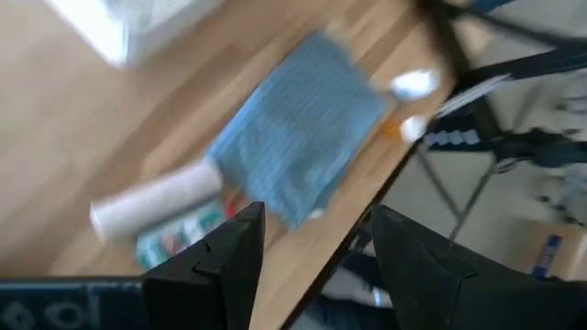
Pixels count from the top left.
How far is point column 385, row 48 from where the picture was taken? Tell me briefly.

60.7 cm from the camera.

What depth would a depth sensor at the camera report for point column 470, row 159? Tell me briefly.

The depth is 238.1 cm.

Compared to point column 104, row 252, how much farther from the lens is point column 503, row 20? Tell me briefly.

Something like 18.3 cm.

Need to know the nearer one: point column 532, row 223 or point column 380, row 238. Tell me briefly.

Point column 380, row 238 is in front.

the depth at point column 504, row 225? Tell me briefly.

273.9 cm.

